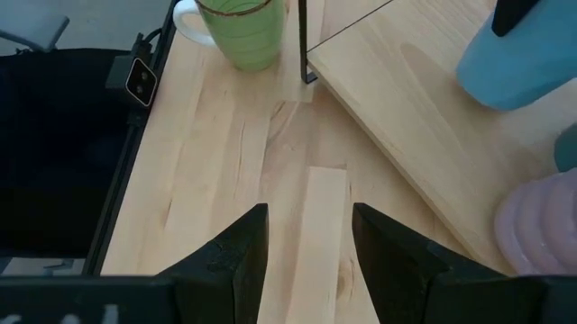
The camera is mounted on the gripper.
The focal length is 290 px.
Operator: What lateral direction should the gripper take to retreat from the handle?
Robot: right
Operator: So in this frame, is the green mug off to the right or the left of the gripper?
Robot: left
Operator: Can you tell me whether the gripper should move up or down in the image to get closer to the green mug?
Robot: up
